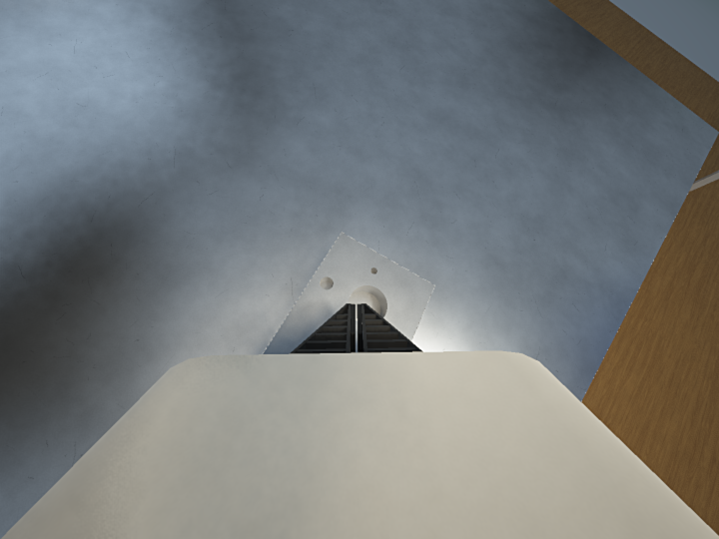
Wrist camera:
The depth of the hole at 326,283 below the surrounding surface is 1 cm.
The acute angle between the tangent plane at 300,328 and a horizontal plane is 0 degrees.
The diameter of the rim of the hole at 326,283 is 1 cm.
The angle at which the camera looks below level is 68 degrees.
